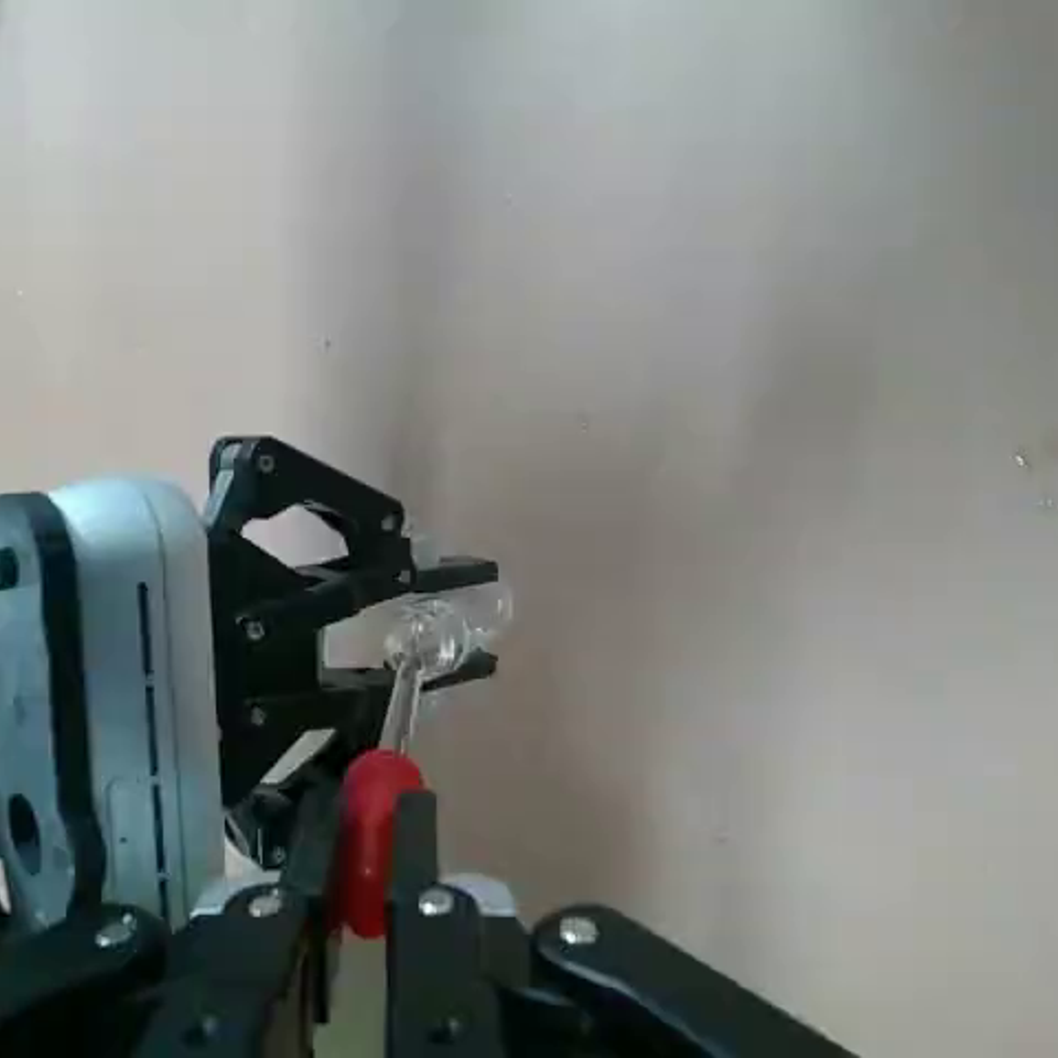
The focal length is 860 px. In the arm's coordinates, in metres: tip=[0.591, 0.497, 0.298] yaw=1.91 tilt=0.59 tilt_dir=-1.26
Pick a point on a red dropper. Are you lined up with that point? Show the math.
Red dropper: at (371, 834)
Spot straight below the gripper: (750, 595)
Offset right in the picture ≈ 0.007 m, ignoring height (the point only appears left of the landing spot because of the viewpoint)
Offset up in the picture ≈ 0.006 m, ignoring height (the point only appears below the landing spot because of the viewpoint)
Picture right, in the arm's axes = (cos(yaw), sin(yaw)) = (cos(1.91), sin(1.91)) = (-0.333, 0.943)
Picture up, in the arm's axes = (-sin(yaw), cos(yaw)) = (-0.943, -0.333)
Move = offset right × picture right + offset up × picture up = 0.007 × (-0.333, 0.943) + 0.006 × (-0.943, -0.333) = (-0.008, 0.005) m
Goal = tip + move = (0.591, 0.497) + (-0.008, 0.005) = (0.583, 0.502) m
Distance to move = √((-0.008)² + 0.005²) = 0.009 m
Lined up (within 0.02 m)? 0.009 < 0.02, so yes
